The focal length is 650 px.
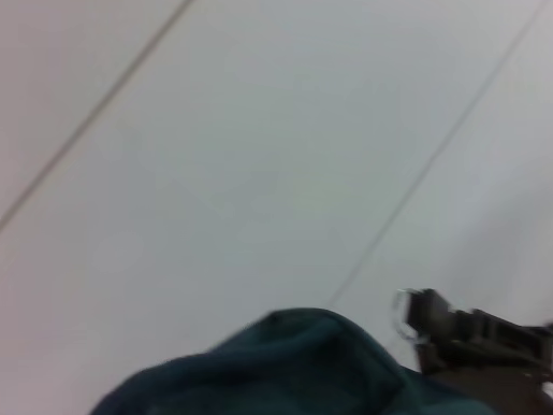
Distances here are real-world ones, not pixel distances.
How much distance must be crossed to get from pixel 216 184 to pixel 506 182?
473 mm

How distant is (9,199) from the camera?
1.456 ft

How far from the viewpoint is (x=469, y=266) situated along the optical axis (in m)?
0.884

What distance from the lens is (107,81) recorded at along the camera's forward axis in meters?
0.454

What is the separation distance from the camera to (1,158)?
430 mm

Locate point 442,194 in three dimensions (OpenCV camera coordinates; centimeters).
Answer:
(19.8, -1.6, 77.8)

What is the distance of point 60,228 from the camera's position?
47.5cm

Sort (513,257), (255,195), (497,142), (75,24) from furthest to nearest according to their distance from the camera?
1. (513,257)
2. (497,142)
3. (255,195)
4. (75,24)

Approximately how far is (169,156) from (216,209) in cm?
7.2

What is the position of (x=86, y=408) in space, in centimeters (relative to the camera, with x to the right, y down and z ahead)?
(-15.8, 16.7, 55.1)

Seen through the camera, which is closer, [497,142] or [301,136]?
[301,136]

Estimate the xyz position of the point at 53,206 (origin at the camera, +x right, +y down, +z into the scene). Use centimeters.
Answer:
(-15.7, 0.0, 46.6)

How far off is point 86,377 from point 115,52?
264mm

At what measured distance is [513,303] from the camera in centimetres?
102.2

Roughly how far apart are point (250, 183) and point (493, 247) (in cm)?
47.2

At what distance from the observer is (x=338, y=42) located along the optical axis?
0.580 m

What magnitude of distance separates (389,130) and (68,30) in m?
0.351

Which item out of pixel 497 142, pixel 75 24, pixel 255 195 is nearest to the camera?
pixel 75 24

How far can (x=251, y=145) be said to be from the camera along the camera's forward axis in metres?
0.559

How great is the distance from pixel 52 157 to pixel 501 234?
2.167ft

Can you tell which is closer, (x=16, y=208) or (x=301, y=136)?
(x=16, y=208)

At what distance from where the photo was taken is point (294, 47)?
21.64 inches

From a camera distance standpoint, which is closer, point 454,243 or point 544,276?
point 454,243
